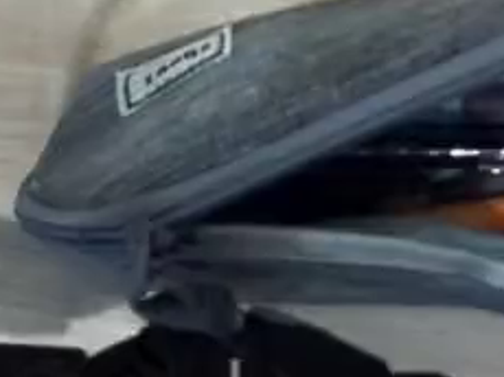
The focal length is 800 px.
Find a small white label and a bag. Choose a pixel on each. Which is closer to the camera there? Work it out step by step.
Small white label: pixel (154, 75), depth ≈ 22.7 cm
Bag: pixel (202, 121), depth ≈ 20.1 cm
Comparison: 20.1 < 22.7
Closer to the camera: bag
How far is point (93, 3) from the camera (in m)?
0.264
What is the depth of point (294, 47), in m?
0.203
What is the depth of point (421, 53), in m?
0.174
